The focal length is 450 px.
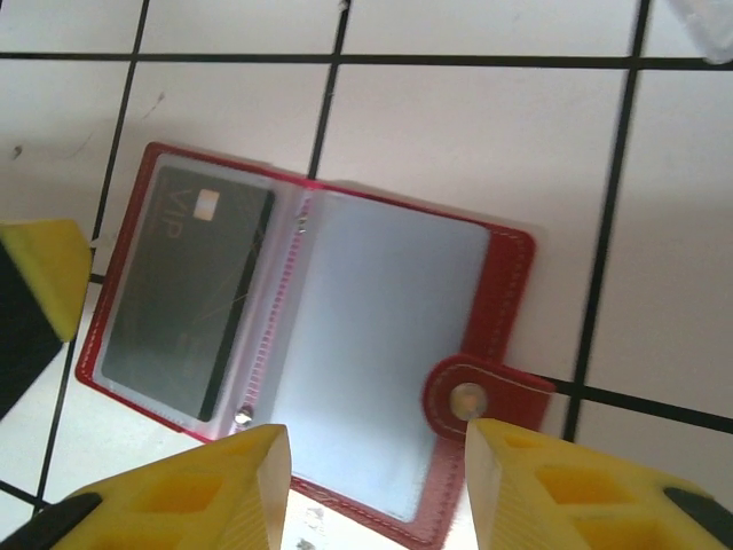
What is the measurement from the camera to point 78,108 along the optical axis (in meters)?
0.209

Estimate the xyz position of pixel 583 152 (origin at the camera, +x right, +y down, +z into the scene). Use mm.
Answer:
(67, -39, 138)

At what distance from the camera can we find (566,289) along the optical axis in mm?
136

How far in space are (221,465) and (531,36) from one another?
0.153m

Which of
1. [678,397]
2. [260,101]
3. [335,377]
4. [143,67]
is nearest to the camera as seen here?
[678,397]

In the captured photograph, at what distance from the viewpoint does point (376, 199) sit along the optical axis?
0.157 meters

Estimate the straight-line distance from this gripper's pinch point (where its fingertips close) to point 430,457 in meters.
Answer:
0.056

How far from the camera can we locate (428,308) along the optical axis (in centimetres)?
14.4

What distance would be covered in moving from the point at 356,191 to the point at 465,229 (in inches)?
1.64

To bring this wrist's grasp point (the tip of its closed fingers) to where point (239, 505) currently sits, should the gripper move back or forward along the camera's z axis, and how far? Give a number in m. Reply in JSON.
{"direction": "back", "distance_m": 0.030}

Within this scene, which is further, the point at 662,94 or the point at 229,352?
the point at 229,352

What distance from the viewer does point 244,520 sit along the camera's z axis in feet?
0.215

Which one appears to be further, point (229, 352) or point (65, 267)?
point (229, 352)

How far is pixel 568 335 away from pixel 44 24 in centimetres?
27.6

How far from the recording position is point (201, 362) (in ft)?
0.539

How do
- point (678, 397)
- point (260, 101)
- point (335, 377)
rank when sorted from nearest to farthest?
1. point (678, 397)
2. point (335, 377)
3. point (260, 101)

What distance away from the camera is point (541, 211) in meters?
0.140

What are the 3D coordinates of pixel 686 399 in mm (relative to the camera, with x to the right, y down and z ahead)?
(88, 33, 123)

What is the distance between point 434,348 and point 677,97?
0.103m

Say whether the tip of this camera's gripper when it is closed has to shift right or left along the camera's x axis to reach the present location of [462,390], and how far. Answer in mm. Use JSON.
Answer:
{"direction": "right", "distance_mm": 27}

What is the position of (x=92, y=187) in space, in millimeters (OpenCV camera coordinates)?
(-123, -42, 201)

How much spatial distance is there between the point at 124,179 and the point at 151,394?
0.094m

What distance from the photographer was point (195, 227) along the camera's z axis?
168mm

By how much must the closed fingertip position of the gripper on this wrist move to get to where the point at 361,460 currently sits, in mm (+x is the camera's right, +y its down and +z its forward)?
(-4, 25, 55)

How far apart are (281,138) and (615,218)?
0.119m

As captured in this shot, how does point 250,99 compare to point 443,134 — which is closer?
point 443,134

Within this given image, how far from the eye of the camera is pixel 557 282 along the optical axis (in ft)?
0.448
